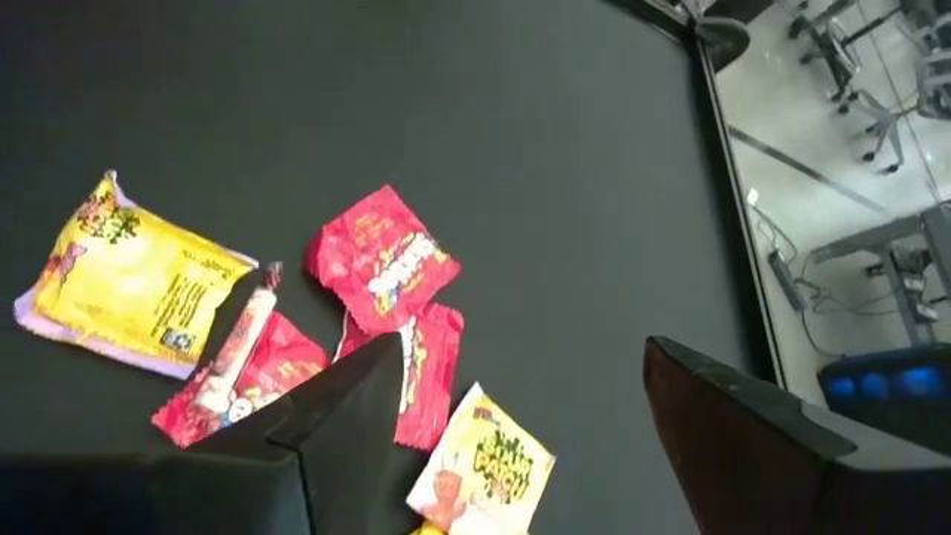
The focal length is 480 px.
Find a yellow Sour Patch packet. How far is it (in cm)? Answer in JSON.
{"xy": [130, 290], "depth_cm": 20.8}
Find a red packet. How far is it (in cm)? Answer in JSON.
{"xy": [378, 260], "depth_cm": 27.9}
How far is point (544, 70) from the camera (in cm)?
42.9
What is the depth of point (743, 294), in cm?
47.3
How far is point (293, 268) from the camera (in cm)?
26.1
